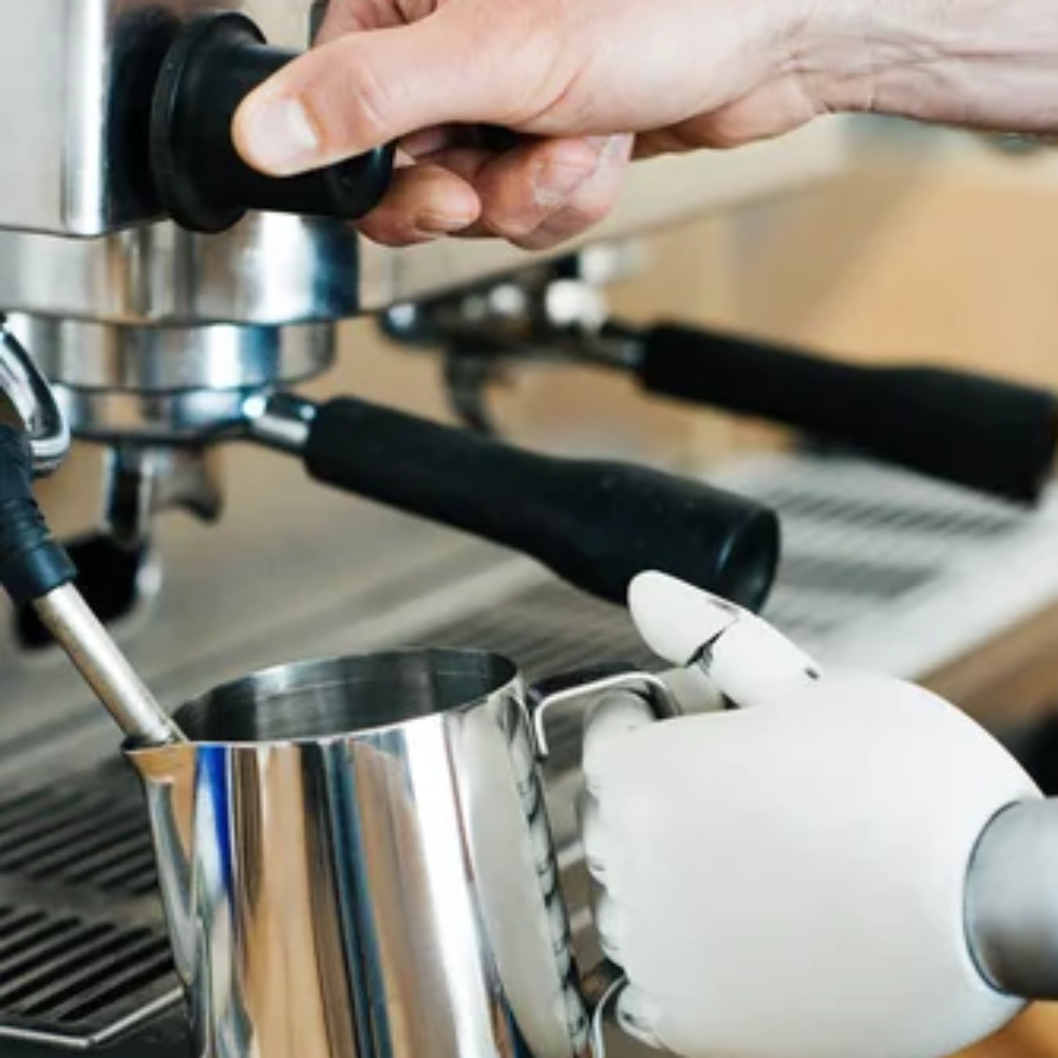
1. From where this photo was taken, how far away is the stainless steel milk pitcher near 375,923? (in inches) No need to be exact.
37in
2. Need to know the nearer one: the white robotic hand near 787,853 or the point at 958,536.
the white robotic hand near 787,853
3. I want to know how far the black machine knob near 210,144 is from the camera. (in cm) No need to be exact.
96cm
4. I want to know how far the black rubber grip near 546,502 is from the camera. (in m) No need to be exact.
1.06m
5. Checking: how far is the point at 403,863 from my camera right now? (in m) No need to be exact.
0.93m
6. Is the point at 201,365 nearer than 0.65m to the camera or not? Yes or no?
no
